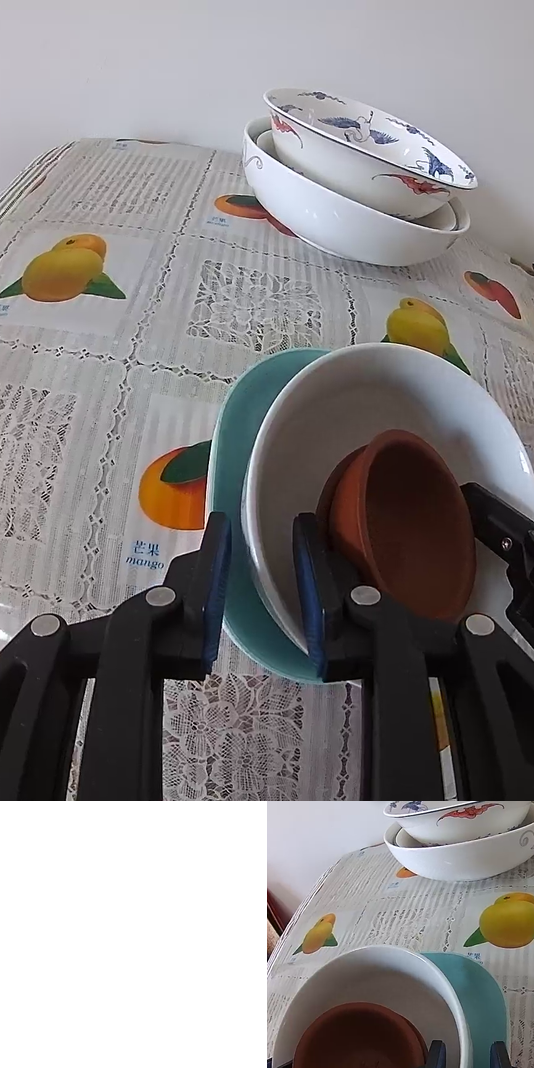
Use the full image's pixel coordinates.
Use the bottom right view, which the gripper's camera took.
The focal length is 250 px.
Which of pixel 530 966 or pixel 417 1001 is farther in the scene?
pixel 530 966

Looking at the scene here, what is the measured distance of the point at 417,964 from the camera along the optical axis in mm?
127

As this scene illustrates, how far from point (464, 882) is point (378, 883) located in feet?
0.421

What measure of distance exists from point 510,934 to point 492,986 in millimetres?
84

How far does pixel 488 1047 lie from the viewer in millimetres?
108

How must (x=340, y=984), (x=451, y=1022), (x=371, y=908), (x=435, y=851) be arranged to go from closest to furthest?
(x=451, y=1022)
(x=340, y=984)
(x=435, y=851)
(x=371, y=908)

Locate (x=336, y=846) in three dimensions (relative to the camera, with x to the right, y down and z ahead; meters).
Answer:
(-0.144, -0.190, 0.500)

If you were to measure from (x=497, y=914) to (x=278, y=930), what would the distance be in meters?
0.669

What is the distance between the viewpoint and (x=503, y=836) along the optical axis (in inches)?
7.47

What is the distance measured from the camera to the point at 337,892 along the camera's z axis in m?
0.390

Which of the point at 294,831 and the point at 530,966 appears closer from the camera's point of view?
the point at 530,966

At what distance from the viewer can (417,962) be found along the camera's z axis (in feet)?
0.413

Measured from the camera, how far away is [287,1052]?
13.4 centimetres

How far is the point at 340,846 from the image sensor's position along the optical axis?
0.497m

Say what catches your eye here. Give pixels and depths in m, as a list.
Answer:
- brown clay dish (359, 1049): 0.125 m
- white bowl (367, 973): 0.151 m
- teal plate (483, 1001): 0.125 m

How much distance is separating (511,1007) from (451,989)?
0.081 meters

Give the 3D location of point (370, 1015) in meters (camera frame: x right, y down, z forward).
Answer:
(-0.017, 0.042, 0.127)

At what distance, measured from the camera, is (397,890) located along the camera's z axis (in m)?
0.315
